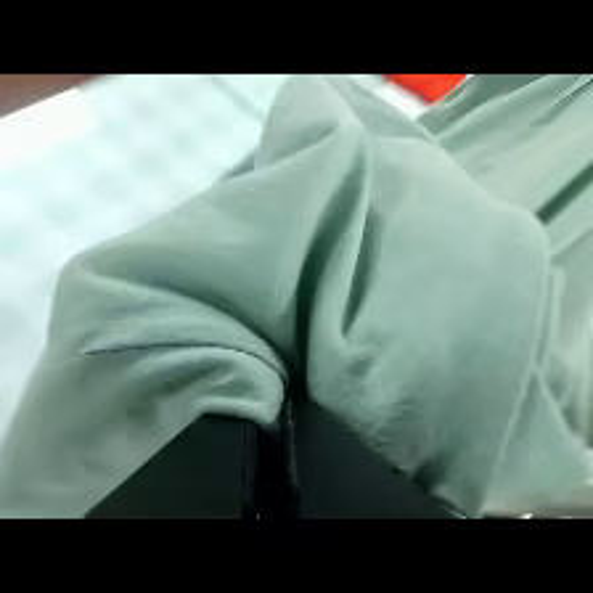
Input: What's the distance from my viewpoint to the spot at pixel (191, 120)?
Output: 34.5 in.
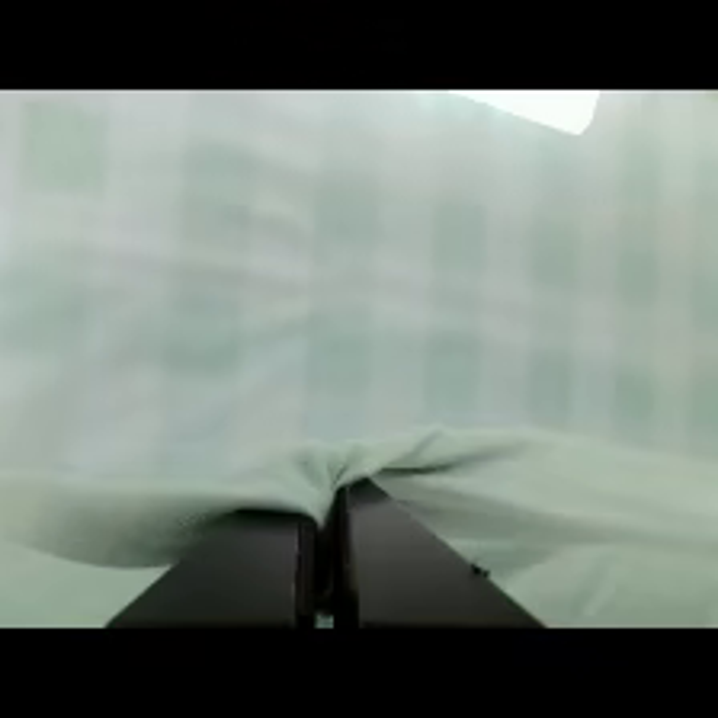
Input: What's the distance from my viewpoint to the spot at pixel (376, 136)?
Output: 17.8 in.
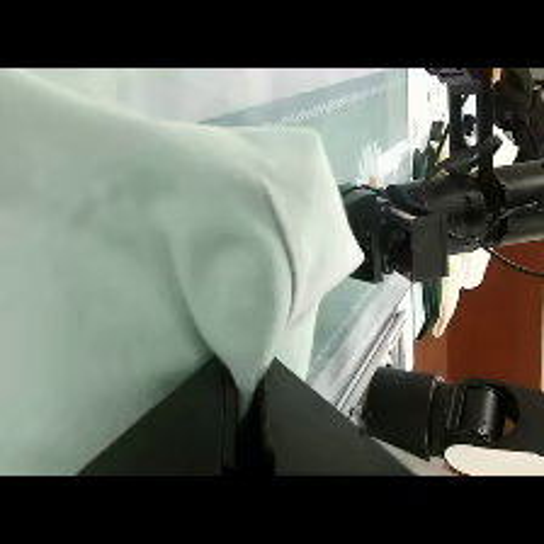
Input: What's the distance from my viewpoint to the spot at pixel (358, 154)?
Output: 25.1 in.
